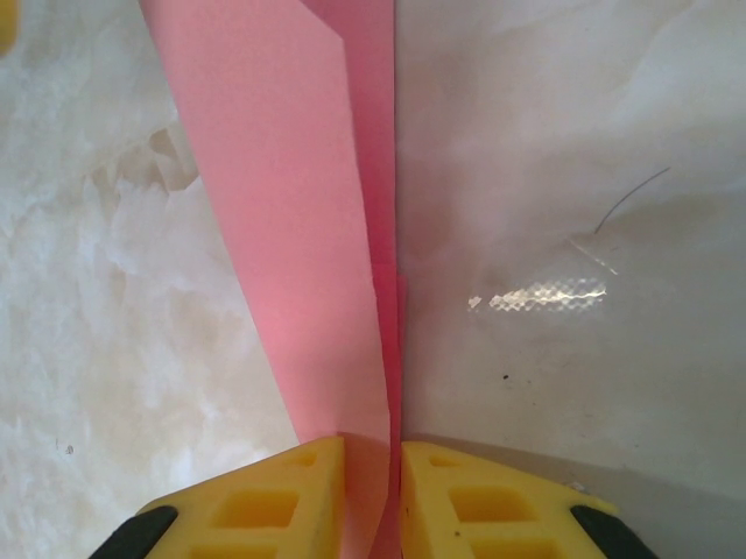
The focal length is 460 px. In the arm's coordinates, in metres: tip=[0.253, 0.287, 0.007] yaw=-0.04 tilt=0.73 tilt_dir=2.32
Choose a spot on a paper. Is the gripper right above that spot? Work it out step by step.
Paper: pixel (291, 234)
Where the gripper would land: (376, 457)
Gap right in the image ≈ -0.015 m
Gap up in the image ≈ 0.046 m
Image right, in the arm's axes = (cos(yaw), sin(yaw)) = (cos(-0.04), sin(-0.04)) = (0.999, -0.040)
Image up, in the arm's axes = (-sin(yaw), cos(yaw)) = (0.040, 0.999)
Move = gap right × image right + gap up × image up = -0.015 × (0.999, -0.040) + 0.046 × (0.040, 0.999) = (-0.013, 0.047) m
Target = tip + move = (0.253, 0.287) + (-0.013, 0.047) = (0.240, 0.334) m
Distance to move = √((-0.013)² + 0.047²) = 0.049 m
Lined up (within 0.02 m)? 0.049 ≥ 0.02, so no
